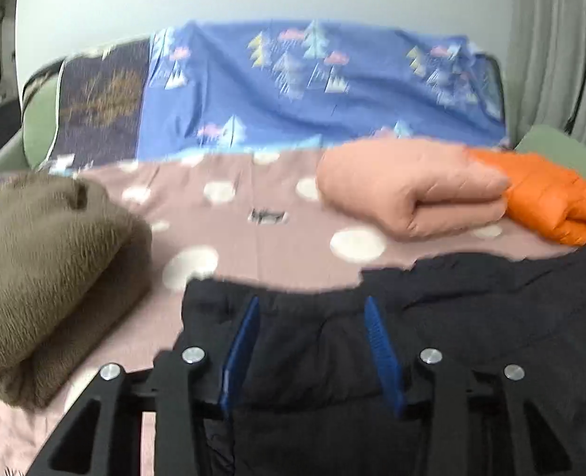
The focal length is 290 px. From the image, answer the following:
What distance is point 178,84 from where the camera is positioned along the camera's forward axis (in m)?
0.84

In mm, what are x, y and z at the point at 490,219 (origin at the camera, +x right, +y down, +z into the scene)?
(299, -26, 363)

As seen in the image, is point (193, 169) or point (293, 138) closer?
point (193, 169)

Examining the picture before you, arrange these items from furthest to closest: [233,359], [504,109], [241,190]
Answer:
[504,109], [241,190], [233,359]

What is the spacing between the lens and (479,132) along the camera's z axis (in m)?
0.96

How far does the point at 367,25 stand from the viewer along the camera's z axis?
2.829 ft

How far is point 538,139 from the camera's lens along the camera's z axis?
87.8 centimetres

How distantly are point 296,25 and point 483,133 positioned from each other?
87.6 centimetres

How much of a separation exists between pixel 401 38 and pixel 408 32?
0.06 metres

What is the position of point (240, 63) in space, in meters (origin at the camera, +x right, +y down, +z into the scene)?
(-0.191, -0.605, 0.860)

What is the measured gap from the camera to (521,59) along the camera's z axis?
3.172 feet

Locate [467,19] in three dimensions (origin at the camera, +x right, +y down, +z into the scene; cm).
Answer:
(83.5, -106.6, 90.2)

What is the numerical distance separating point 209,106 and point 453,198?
2.733 feet

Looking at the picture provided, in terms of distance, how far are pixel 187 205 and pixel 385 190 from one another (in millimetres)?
394

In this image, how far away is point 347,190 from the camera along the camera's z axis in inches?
16.96

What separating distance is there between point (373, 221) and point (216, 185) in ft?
1.26

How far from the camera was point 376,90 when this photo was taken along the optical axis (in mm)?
918

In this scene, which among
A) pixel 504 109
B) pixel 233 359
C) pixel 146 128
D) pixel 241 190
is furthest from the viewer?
pixel 504 109

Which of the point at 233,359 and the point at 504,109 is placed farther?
the point at 504,109

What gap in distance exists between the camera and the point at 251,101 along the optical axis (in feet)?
2.94

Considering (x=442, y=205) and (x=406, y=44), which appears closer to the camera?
(x=442, y=205)

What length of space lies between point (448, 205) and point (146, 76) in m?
1.04

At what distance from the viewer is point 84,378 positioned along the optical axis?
0.649 feet
